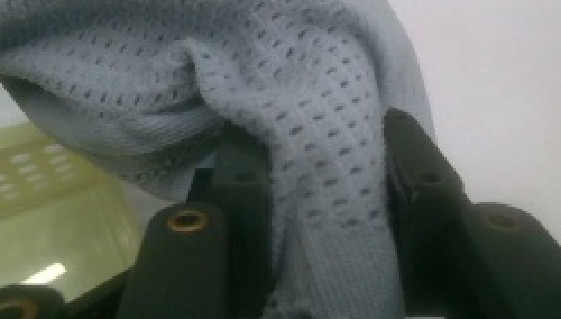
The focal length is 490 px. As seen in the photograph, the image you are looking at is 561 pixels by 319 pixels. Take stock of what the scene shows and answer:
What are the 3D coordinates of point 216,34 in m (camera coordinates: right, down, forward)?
(-0.013, -0.025, 0.097)

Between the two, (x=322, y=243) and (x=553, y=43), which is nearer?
(x=322, y=243)

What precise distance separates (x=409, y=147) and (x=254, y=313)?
1.59 inches

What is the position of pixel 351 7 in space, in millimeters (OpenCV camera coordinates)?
(14, -30, 93)

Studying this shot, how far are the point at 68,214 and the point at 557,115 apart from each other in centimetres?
40.0

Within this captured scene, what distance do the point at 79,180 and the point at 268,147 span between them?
0.227 m

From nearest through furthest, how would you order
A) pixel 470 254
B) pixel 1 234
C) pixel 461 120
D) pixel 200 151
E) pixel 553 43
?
pixel 470 254 < pixel 200 151 < pixel 1 234 < pixel 461 120 < pixel 553 43

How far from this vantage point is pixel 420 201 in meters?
0.078

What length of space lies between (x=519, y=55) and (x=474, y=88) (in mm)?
67

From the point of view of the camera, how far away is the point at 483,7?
0.439m

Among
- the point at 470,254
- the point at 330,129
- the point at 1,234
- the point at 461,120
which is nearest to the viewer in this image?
the point at 470,254

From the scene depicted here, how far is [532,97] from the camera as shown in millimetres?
426

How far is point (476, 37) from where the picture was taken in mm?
427

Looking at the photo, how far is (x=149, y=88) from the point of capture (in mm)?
100

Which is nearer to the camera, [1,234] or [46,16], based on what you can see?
[46,16]

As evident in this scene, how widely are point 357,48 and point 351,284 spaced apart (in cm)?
4.5

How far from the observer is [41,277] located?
281mm

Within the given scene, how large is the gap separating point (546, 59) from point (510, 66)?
1.72 inches

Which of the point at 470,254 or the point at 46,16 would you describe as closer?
the point at 470,254

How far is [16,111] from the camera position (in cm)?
30.0

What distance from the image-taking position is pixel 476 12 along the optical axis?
1.428 ft

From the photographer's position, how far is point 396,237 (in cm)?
8.5

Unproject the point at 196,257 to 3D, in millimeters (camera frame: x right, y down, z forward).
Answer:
(-11, 13, 66)
